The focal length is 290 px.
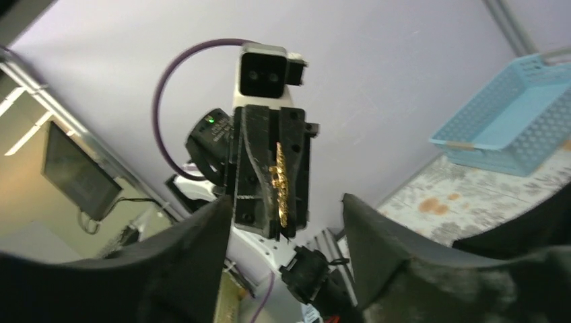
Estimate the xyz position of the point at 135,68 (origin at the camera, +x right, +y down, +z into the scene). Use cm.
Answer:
(-39.4, -24.9, 74.3)

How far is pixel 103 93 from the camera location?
0.75 metres

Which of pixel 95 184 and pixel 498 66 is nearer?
pixel 95 184

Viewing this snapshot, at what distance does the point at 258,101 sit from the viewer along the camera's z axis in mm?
270

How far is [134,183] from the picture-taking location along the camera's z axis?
79.6 cm

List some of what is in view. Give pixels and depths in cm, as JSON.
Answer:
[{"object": "brooch", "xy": [279, 182], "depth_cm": 18.3}]

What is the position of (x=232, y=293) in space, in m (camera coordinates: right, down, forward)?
(-0.167, 0.386, 0.871)

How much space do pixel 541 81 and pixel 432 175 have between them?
1.039ft

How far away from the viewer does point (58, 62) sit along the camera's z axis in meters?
0.73

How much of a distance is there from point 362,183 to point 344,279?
30.3cm

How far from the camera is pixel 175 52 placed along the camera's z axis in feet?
2.43

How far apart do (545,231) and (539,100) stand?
1.408ft

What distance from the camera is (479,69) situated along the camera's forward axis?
79.2 cm

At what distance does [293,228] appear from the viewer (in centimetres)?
16.3

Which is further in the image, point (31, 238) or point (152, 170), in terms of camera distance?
point (31, 238)

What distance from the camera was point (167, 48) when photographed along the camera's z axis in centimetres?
73.7

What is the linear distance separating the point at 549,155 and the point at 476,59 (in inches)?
15.43

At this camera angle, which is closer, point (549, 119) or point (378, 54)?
point (549, 119)
